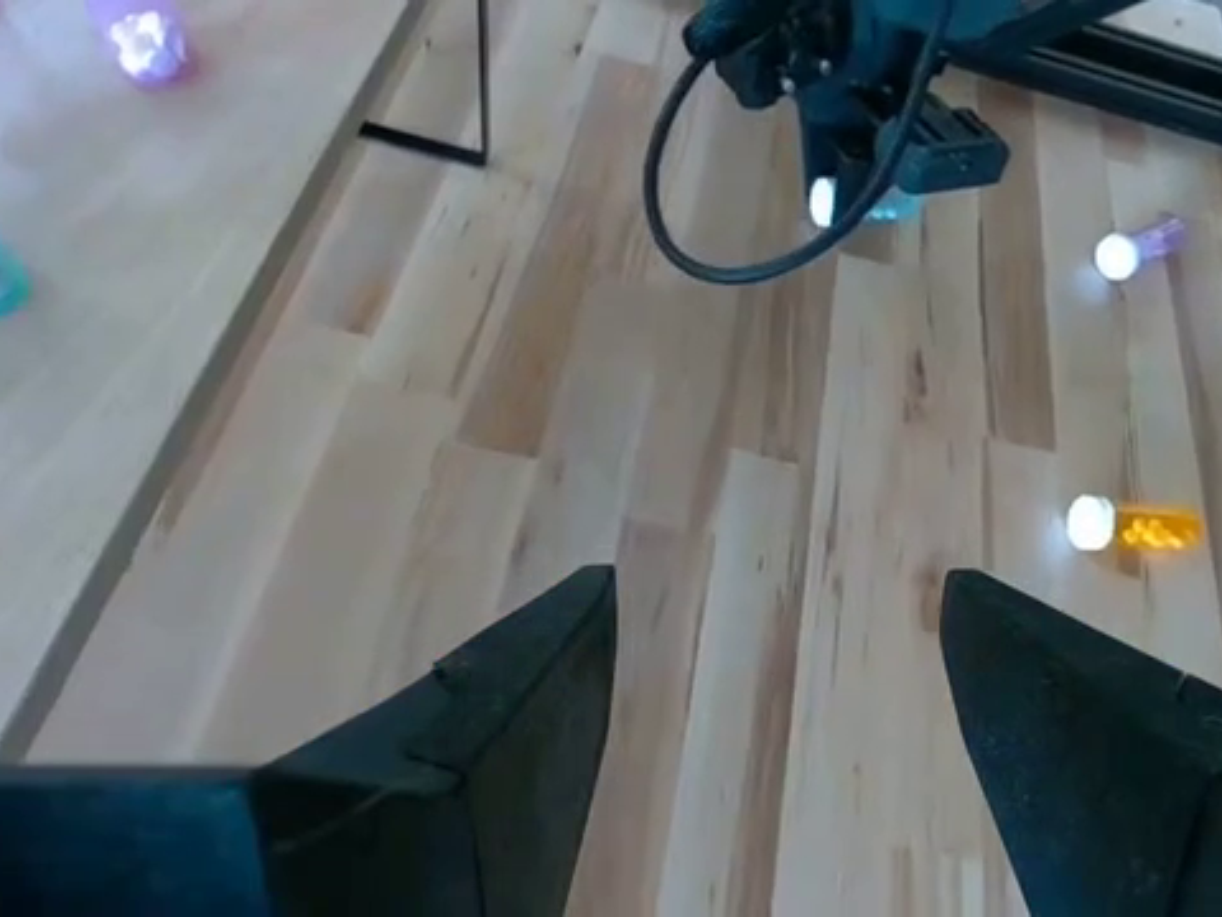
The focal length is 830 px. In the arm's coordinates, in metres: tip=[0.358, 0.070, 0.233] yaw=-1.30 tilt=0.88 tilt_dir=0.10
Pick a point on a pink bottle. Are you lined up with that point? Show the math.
Pink bottle: pixel (151, 42)
Where the gripper would land if it went straight down: (626, 821)
Offset right in the picture ≈ -0.172 m
Offset up in the picture ≈ 0.199 m
Picture right, in the arm's axes = (cos(yaw), sin(yaw)) = (cos(-1.30), sin(-1.30)) = (0.267, -0.964)
Picture up, in the arm's axes = (-sin(yaw), cos(yaw)) = (0.964, 0.267)
Move = offset right * picture right + offset up * picture up = -0.172 * (0.267, -0.964) + 0.199 * (0.964, 0.267) = (0.146, 0.219) m
New position = tip + move = (0.358, 0.070) + (0.146, 0.219) = (0.504, 0.289) m
Length of the move = sqrt(0.146^2 + 0.219^2) = 0.263 m
Lined up (within 0.02 m)? 0.263 >= 0.02, so no
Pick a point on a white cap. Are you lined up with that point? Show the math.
White cap: pixel (1090, 518)
Where the gripper would land if it went straight down: (626, 821)
Offset right in the picture ≈ 0.226 m
Offset up in the picture ≈ 0.144 m
Picture right, in the arm's axes = (cos(yaw), sin(yaw)) = (cos(-1.30), sin(-1.30)) = (0.267, -0.964)
Picture up, in the arm's axes = (-sin(yaw), cos(yaw)) = (0.964, 0.267)
Move = offset right * picture right + offset up * picture up = 0.226 * (0.267, -0.964) + 0.144 * (0.964, 0.267) = (0.199, -0.179) m
New position = tip + move = (0.358, 0.070) + (0.199, -0.179) = (0.557, -0.109) m
Length of the move = sqrt(0.199^2 + (-0.179)^2) = 0.268 m
Lined up (within 0.02 m)? 0.268 >= 0.02, so no
